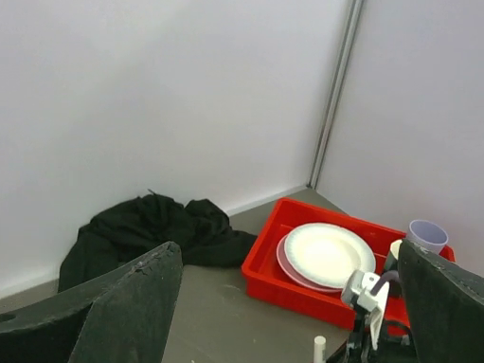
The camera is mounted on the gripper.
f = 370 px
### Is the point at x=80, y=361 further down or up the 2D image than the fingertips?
Down

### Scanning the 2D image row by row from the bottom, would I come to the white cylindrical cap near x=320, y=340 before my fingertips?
Yes

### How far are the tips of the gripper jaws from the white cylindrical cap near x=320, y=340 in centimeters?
About 36.4 cm

